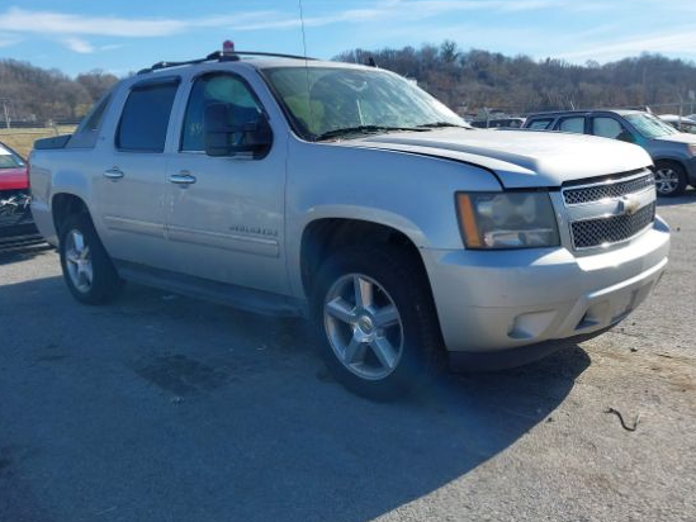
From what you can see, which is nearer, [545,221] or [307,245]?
[545,221]

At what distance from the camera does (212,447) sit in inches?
133

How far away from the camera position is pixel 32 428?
3.71 m

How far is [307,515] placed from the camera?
2794 millimetres

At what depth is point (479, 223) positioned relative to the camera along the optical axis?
3.18 m

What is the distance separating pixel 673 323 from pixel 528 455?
238 centimetres

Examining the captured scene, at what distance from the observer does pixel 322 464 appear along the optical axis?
3190 mm

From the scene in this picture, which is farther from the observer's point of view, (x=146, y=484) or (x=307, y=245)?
(x=307, y=245)

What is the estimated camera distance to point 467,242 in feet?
10.5

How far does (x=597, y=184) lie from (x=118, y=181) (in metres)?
3.68

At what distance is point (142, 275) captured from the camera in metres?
5.48

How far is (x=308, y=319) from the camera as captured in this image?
13.7 ft

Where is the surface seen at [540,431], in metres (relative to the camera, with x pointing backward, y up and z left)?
(-3.39, -0.85, -0.96)

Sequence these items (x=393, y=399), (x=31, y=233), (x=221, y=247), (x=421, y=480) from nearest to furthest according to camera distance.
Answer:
(x=421, y=480)
(x=393, y=399)
(x=221, y=247)
(x=31, y=233)

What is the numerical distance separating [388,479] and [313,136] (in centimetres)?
205

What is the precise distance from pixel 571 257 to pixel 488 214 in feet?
1.45

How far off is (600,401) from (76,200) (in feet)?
15.8

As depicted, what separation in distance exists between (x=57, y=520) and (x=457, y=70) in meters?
22.3

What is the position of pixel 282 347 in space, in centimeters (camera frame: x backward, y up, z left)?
(-480, -61, 46)

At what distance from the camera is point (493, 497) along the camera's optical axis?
2.85 metres

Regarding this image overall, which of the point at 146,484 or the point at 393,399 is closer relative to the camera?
the point at 146,484

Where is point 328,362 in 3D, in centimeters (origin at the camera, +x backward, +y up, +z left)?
(-400, -60, 11)

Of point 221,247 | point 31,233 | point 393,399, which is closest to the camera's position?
point 393,399
